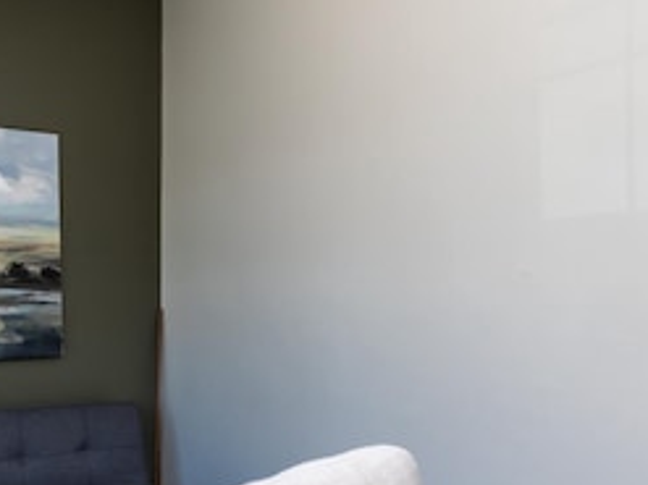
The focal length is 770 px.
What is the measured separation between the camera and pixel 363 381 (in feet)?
8.20

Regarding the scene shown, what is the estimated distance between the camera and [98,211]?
350cm

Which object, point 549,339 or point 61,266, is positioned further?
point 61,266

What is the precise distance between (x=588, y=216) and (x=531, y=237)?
163mm

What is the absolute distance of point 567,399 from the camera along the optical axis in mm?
1924

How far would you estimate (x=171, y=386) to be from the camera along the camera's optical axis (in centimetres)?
354

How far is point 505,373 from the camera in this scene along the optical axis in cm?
207

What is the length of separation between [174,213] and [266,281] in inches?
32.2

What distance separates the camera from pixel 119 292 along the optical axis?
3527 mm

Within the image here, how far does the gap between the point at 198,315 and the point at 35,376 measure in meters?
0.76

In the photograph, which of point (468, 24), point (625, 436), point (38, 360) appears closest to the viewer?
point (625, 436)

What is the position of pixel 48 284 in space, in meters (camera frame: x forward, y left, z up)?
(3.31, 1.22, -0.19)

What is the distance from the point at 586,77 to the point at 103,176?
2275 mm

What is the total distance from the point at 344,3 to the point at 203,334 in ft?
4.92

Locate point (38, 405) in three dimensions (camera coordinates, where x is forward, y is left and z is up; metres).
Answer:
(3.23, 1.26, -0.72)

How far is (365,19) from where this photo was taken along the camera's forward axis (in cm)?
259

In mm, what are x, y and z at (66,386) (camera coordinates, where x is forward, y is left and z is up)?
(3337, 1161, -655)

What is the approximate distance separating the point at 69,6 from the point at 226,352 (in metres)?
1.68

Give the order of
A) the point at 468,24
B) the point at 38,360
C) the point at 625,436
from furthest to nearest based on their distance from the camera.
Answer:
1. the point at 38,360
2. the point at 468,24
3. the point at 625,436

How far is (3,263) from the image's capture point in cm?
319

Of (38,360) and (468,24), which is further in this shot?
(38,360)

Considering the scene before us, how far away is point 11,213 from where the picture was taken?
10.6 feet

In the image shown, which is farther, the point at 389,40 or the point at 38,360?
the point at 38,360
